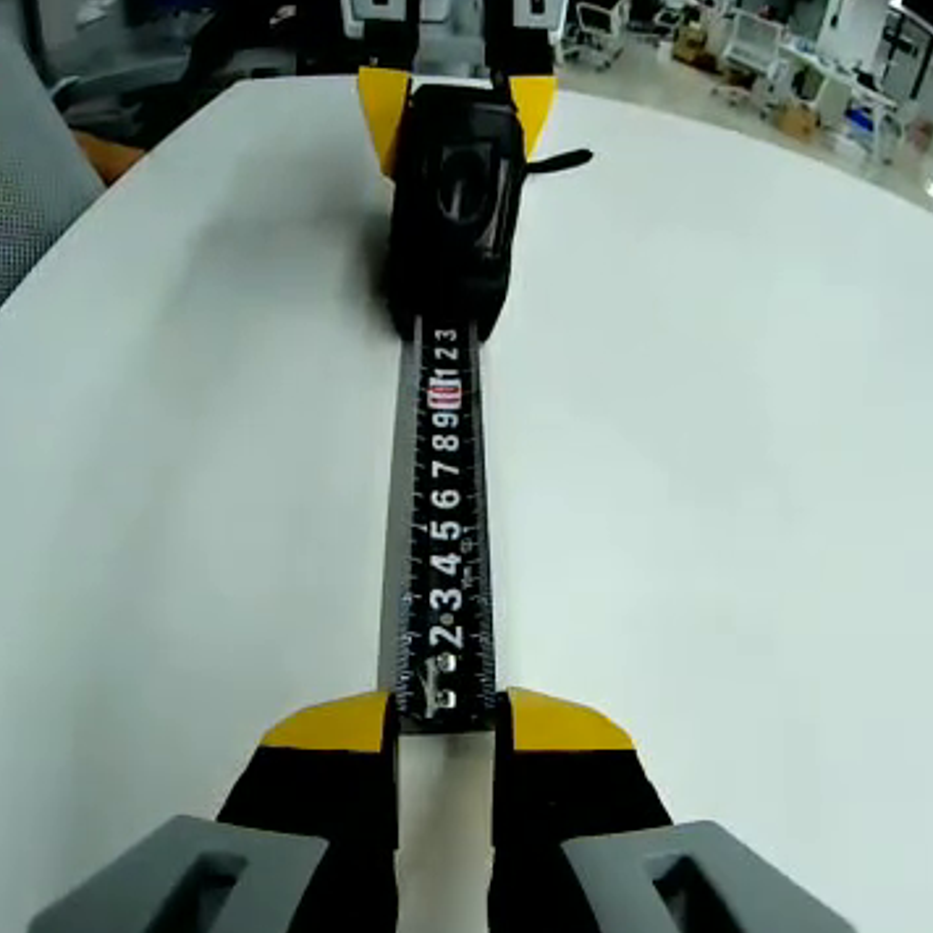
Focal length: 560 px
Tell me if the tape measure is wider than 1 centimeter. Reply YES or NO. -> YES
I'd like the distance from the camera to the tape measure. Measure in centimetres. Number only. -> 13.3
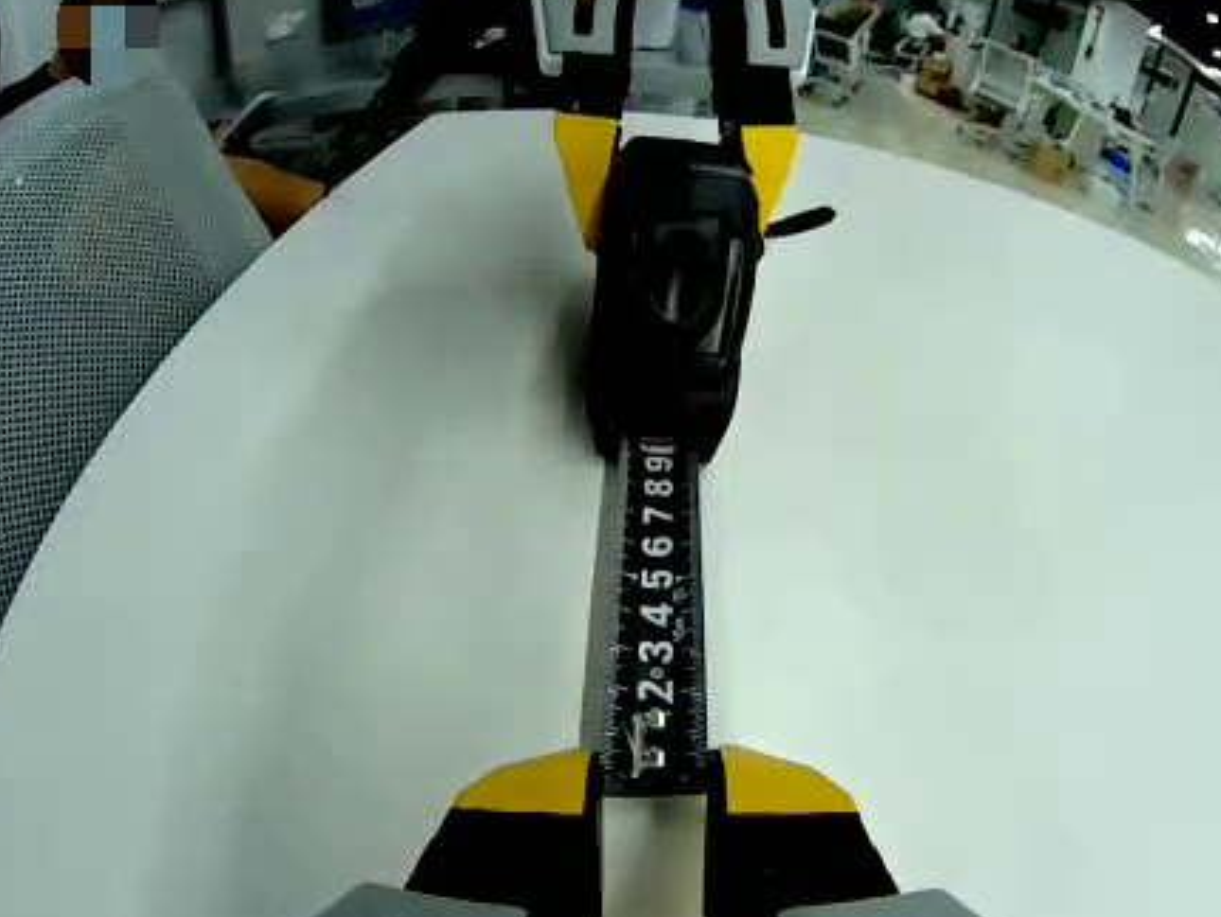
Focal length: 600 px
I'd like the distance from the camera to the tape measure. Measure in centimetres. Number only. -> 12.0
